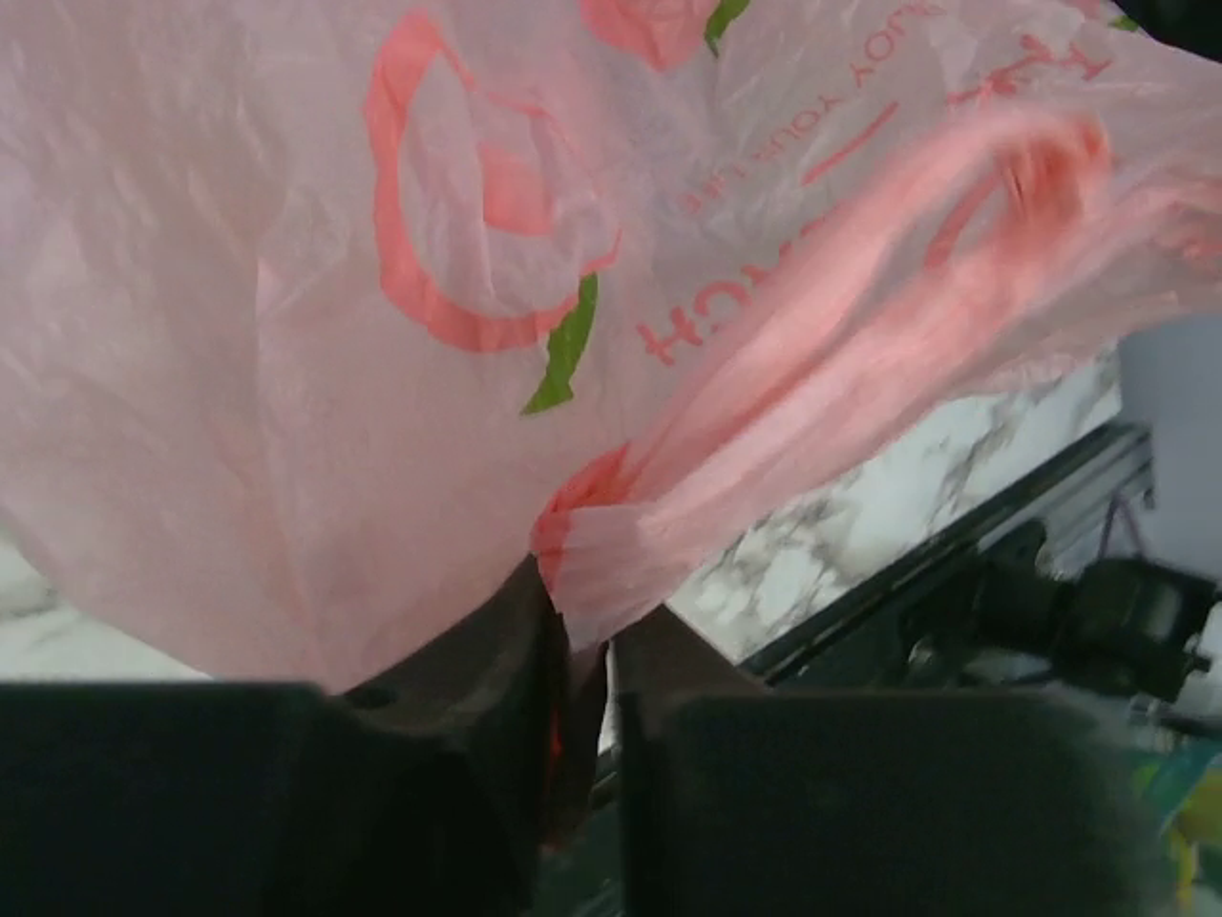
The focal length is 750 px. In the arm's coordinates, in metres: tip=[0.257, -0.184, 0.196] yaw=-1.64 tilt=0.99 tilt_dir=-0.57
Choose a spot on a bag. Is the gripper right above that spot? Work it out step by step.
Bag: pixel (382, 325)
Spot straight below the gripper: (356, 503)
Error right in the picture ≈ 0.013 m
Error up in the picture ≈ 0.066 m
Picture right, in the arm's axes = (cos(yaw), sin(yaw)) = (cos(-1.64), sin(-1.64)) = (-0.069, -0.998)
Picture up, in the arm's axes = (-sin(yaw), cos(yaw)) = (0.998, -0.069)
Move = error right × picture right + error up × picture up = 0.013 × (-0.069, -0.998) + 0.066 × (0.998, -0.069) = (0.065, -0.018) m
New position = tip + move = (0.257, -0.184) + (0.065, -0.018) = (0.322, -0.202) m
Length of the move = √(0.065² + (-0.018)²) = 0.067 m
Lined up (within 0.02 m)? 0.067 ≥ 0.02, so no
